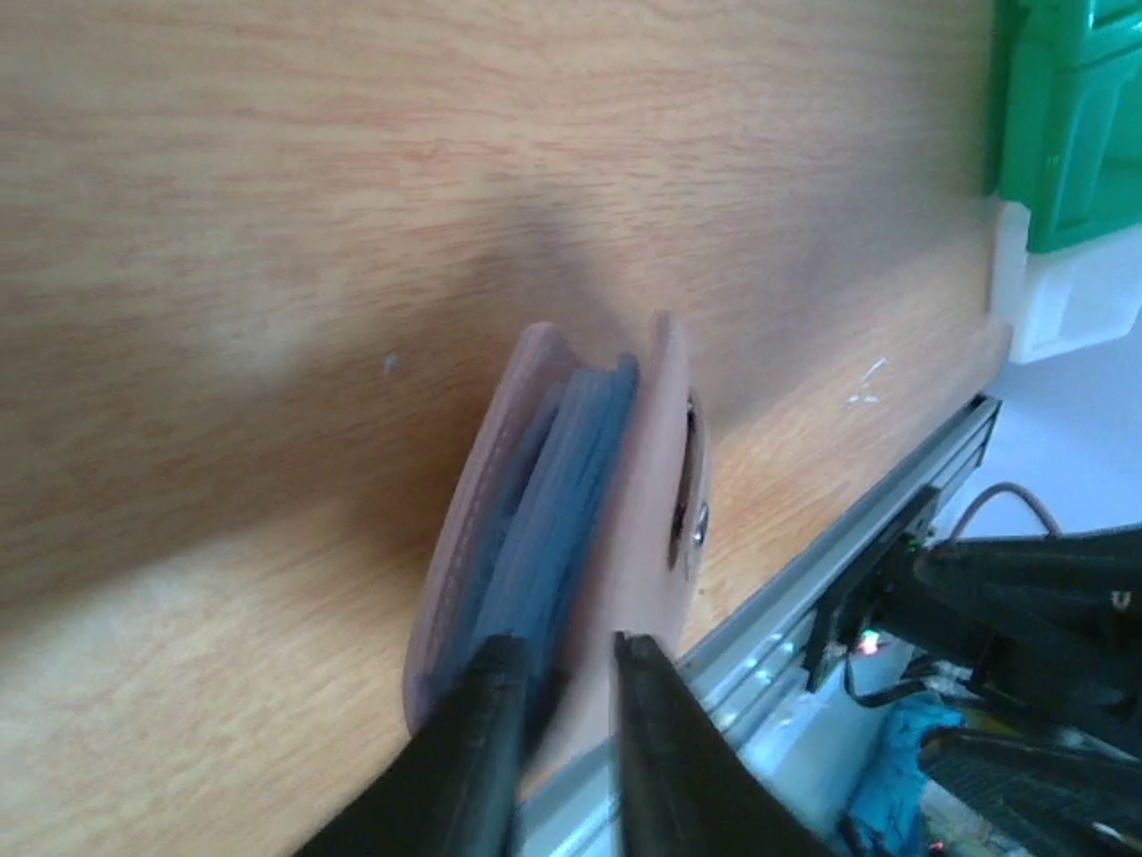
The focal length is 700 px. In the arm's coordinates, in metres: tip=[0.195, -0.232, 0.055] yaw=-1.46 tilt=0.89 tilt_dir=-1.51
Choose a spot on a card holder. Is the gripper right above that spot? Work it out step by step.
Card holder: at (573, 536)
Going straight down, the gripper lands at: (570, 670)
Offset right in the image: about 0.013 m
Offset up in the image: about 0.011 m
Image right, in the arm's axes = (cos(yaw), sin(yaw)) = (cos(-1.46), sin(-1.46)) = (0.111, -0.994)
Image up, in the arm's axes = (-sin(yaw), cos(yaw)) = (0.994, 0.111)
Move = offset right * image right + offset up * image up = 0.013 * (0.111, -0.994) + 0.011 * (0.994, 0.111) = (0.012, -0.012) m
New position = tip + move = (0.195, -0.232) + (0.012, -0.012) = (0.207, -0.244) m
Length of the move = sqrt(0.012^2 + (-0.012)^2) = 0.017 m
Lined up (within 0.02 m)? 0.017 < 0.02, so yes
